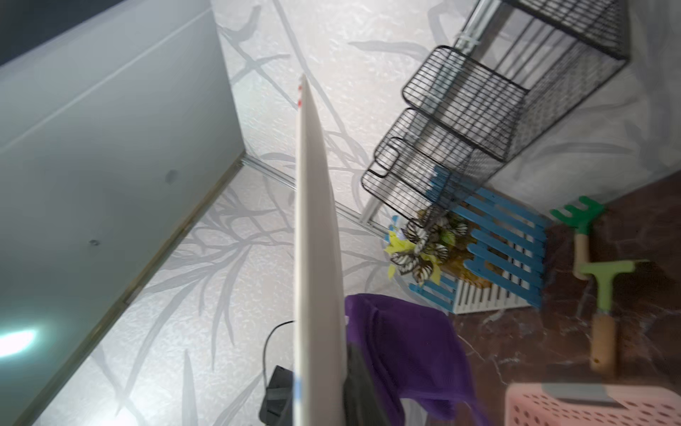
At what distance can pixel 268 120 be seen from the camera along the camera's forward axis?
2.567ft

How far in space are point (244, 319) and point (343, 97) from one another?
0.70 meters

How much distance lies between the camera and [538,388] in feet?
1.14

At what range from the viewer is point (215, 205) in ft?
3.03

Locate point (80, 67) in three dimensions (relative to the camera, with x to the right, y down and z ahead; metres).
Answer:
(-1.306, -0.708, 1.233)

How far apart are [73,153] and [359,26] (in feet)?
5.82

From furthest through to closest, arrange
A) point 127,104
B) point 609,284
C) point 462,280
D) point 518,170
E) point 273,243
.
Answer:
point 127,104
point 273,243
point 462,280
point 518,170
point 609,284

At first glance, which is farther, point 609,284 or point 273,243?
point 273,243

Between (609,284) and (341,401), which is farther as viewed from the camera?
(609,284)

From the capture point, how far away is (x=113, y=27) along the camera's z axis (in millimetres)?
1280

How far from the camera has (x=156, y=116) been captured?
5.641ft

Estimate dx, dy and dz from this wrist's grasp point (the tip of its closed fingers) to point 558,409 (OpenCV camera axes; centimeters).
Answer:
(32.5, 21.5, 25.4)

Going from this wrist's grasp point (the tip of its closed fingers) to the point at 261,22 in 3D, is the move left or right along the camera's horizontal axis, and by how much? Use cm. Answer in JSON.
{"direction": "left", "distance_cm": 16.7}

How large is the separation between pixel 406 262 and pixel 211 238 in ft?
2.25

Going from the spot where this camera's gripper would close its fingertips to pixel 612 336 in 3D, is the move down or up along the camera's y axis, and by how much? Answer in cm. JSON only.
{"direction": "down", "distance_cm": 11.4}

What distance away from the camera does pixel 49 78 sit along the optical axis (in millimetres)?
1148

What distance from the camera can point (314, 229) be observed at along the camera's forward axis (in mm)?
74

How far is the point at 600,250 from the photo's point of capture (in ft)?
1.41

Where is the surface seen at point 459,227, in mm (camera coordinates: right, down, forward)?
(294, 27, 554)

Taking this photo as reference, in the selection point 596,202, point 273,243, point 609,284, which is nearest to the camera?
point 609,284

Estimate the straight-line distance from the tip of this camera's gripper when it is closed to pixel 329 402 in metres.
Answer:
0.04

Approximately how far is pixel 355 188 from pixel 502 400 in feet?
2.05

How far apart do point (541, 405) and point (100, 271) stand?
2604mm

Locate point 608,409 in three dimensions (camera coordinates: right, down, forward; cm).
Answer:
(33.5, 22.0, 28.9)

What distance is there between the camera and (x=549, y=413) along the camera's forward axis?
36.5cm

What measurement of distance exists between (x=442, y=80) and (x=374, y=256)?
0.62m

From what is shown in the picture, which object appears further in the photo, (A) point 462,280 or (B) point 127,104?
(B) point 127,104
